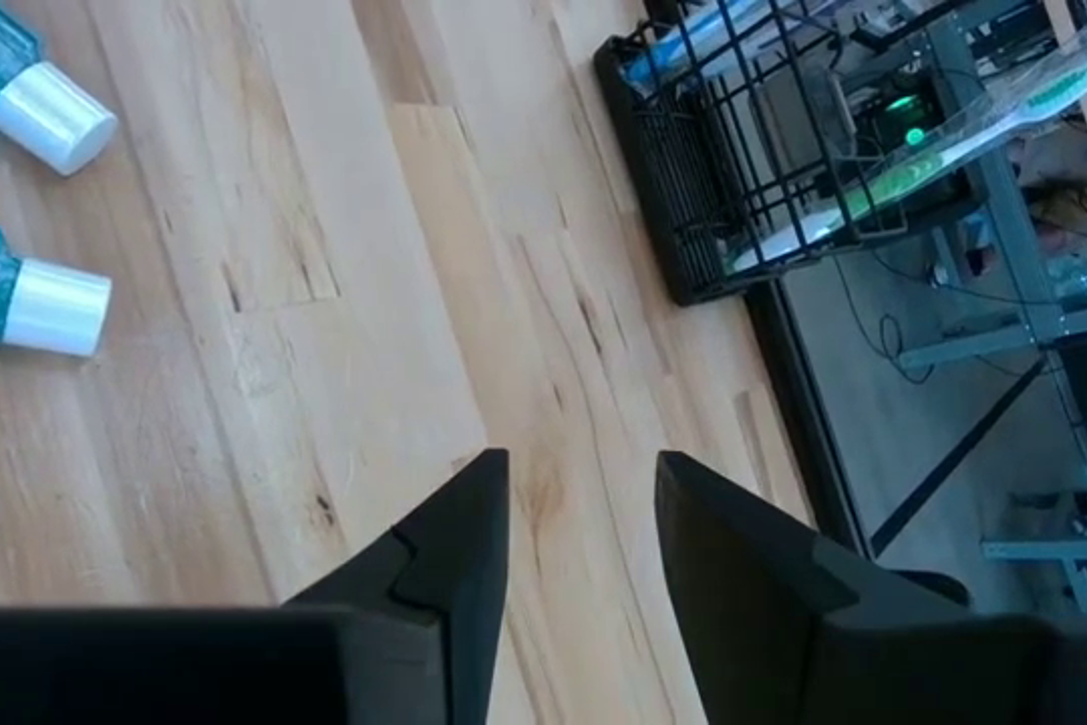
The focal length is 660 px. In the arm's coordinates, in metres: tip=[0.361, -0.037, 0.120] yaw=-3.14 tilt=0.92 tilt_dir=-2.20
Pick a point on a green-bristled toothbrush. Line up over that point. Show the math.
Green-bristled toothbrush: pixel (935, 162)
Going straight down, the gripper lands at: (295, 531)
Gap right in the picture ≈ 0.250 m
Gap up in the picture ≈ 0.182 m
Picture right, in the arm's axes = (cos(yaw), sin(yaw)) = (cos(-3.14), sin(-3.14)) = (-1.000, -0.002)
Picture up, in the arm's axes = (-sin(yaw), cos(yaw)) = (0.002, -1.000)
Move = gap right · picture right + gap up · picture up = 0.250 · (-1.000, -0.002) + 0.182 · (0.002, -1.000) = (-0.250, -0.182) m
Target = tip + move = (0.361, -0.037) + (-0.250, -0.182) = (0.111, -0.219) m
Length of the move = √((-0.250)² + (-0.182)²) = 0.309 m
Already lined up (within 0.02 m)? 0.309 ≥ 0.02, so no
